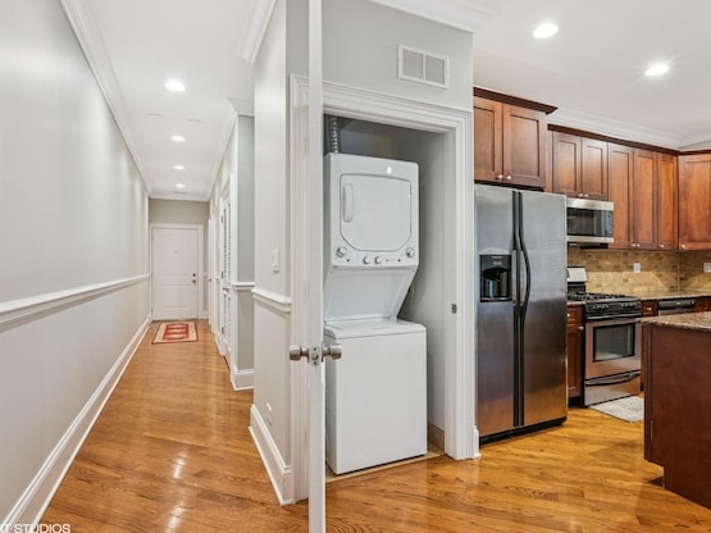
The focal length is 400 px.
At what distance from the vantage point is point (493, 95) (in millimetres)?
2831

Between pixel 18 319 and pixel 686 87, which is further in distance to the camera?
pixel 686 87

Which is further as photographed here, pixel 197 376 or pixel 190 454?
pixel 197 376

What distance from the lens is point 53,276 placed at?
225 centimetres

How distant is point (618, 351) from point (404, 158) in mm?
2556

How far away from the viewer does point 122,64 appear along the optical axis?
313cm

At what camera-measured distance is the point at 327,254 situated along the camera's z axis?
7.67 ft

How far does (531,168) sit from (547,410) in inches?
70.4

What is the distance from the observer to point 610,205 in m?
3.83

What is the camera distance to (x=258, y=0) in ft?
7.61

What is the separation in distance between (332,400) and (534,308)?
5.12ft

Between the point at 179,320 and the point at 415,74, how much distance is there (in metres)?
8.06

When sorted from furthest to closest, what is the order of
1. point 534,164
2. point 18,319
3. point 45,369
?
point 534,164 > point 45,369 > point 18,319

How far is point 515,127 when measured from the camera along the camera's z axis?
293 cm

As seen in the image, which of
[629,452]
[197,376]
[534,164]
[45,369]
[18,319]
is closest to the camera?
[18,319]

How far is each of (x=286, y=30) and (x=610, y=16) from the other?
79.1 inches

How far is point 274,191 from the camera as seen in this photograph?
2.34m

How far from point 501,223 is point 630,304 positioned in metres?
1.83

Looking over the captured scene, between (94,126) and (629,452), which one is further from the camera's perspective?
(94,126)

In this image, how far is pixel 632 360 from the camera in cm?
355

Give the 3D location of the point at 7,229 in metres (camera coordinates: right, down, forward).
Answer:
(-1.39, -0.15, 1.69)

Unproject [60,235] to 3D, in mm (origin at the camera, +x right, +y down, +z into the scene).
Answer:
(-1672, -178, 2388)

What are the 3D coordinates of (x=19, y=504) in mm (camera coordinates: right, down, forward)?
(-1422, 1011, 1787)
